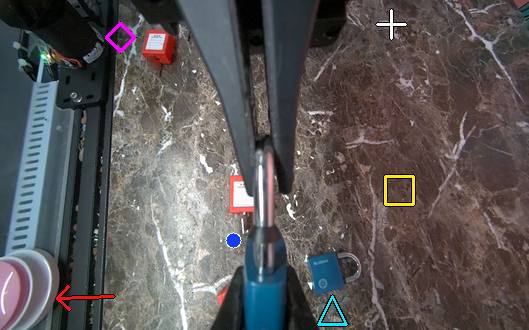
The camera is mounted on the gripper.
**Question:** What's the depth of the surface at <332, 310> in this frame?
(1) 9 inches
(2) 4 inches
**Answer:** (1)

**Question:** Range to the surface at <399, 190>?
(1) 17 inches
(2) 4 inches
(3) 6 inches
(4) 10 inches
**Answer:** (4)

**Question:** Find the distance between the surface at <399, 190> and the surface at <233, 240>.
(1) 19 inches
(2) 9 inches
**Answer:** (2)

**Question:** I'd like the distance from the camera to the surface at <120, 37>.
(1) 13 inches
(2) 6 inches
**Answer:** (1)

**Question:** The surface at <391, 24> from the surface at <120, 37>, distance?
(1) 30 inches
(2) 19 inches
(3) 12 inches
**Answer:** (2)

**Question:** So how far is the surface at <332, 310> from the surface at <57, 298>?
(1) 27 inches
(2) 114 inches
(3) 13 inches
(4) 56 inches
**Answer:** (3)

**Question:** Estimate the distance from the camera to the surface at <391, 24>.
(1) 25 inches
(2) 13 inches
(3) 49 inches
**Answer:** (2)

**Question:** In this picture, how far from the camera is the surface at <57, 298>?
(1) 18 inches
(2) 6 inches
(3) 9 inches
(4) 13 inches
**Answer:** (3)

